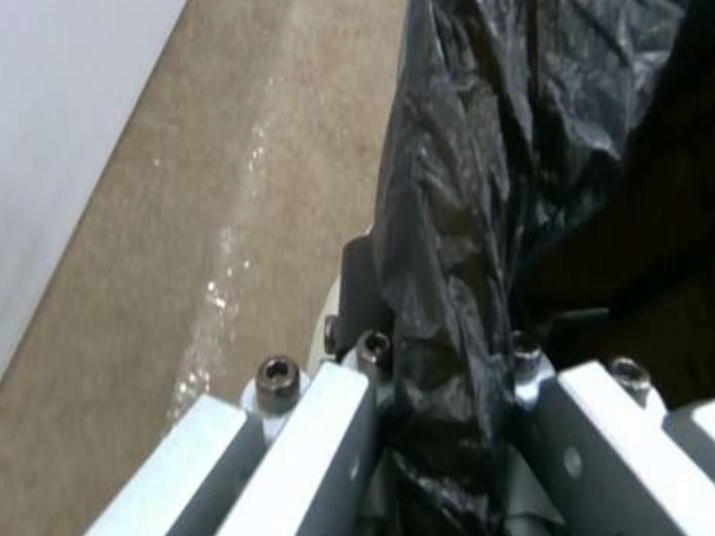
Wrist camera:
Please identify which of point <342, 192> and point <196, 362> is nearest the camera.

The closer one is point <196, 362>.

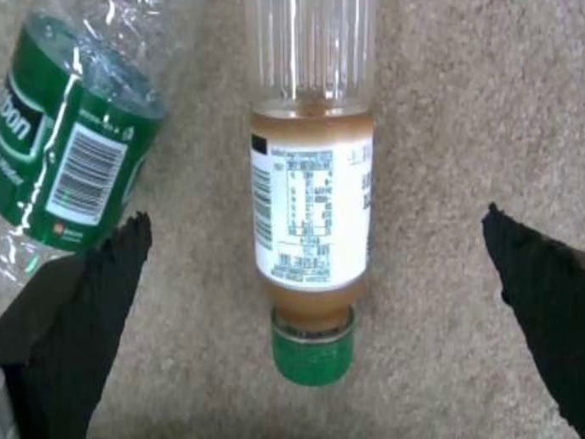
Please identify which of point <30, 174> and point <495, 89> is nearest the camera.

The closer one is point <30, 174>.

